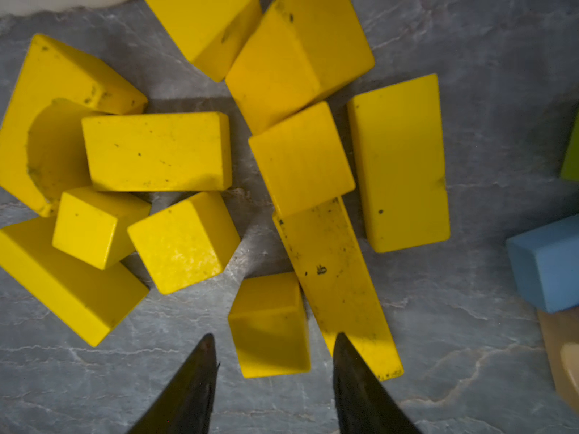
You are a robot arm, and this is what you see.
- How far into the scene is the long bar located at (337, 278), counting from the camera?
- Around 0.11 m.
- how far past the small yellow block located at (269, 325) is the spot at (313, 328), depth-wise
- Around 0.03 m.
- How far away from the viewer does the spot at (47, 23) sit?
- Around 0.10 m.
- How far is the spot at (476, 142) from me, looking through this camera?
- Around 0.11 m.
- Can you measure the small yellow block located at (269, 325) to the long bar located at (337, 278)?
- Around 0.03 m.
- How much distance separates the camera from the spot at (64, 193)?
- Around 0.09 m.
